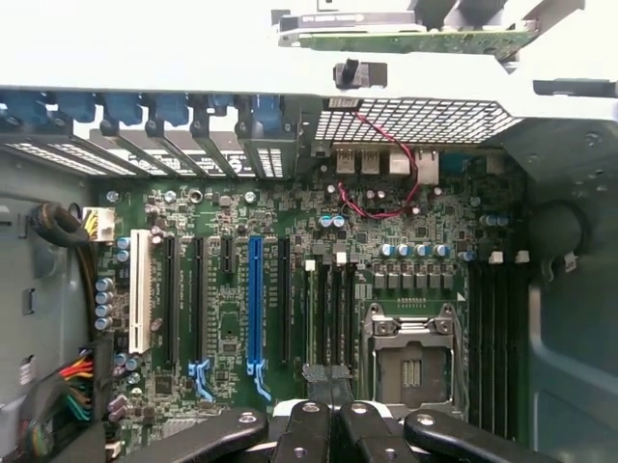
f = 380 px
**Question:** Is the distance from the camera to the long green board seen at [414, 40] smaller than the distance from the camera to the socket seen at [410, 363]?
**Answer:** yes

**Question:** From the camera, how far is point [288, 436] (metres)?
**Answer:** It's 0.084 m away.

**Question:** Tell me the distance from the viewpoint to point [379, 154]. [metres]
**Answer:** Around 0.273 m.

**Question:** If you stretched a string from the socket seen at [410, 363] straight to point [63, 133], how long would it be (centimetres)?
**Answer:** I'd say 26.2 cm.

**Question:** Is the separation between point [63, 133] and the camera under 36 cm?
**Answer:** yes

